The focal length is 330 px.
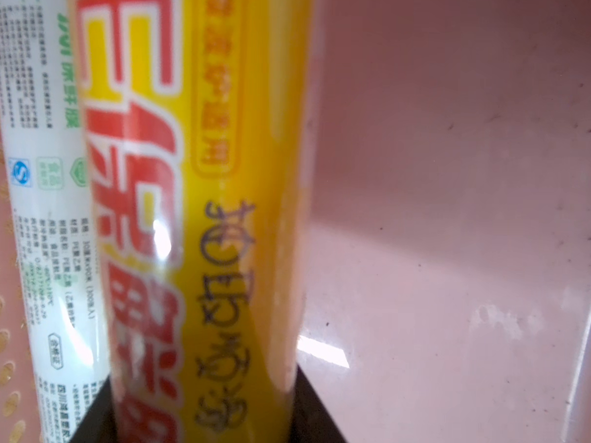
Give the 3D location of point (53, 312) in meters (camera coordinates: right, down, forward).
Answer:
(-0.089, 0.032, 0.107)

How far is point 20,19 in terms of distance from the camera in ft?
0.267

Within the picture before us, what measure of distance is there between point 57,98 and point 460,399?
7.84 inches

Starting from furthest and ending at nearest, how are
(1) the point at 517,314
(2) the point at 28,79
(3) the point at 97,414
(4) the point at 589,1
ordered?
(1) the point at 517,314 → (4) the point at 589,1 → (2) the point at 28,79 → (3) the point at 97,414

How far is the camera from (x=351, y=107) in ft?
0.445

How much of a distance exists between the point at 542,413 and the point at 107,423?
7.07 inches

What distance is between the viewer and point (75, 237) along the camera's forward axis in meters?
0.104

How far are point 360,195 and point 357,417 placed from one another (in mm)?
101

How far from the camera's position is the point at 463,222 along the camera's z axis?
149 millimetres

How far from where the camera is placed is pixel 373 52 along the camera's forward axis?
130mm

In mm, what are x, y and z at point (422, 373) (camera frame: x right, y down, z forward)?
(52, 62, 168)

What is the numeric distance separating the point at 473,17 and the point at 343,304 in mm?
113

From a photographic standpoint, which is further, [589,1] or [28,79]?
[589,1]

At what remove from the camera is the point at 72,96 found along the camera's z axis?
3.70 inches

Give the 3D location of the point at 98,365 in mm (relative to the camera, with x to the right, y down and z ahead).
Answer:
(-77, 53, 118)

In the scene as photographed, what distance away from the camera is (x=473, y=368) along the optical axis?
167mm

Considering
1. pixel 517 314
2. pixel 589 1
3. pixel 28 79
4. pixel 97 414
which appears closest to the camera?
pixel 97 414

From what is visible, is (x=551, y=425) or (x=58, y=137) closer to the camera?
(x=58, y=137)

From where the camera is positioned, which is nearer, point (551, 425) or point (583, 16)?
point (583, 16)

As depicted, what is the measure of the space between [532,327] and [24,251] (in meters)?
0.200

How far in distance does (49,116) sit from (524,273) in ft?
0.608

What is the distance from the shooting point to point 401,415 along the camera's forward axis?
174mm

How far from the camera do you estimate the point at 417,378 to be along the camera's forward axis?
0.169 m
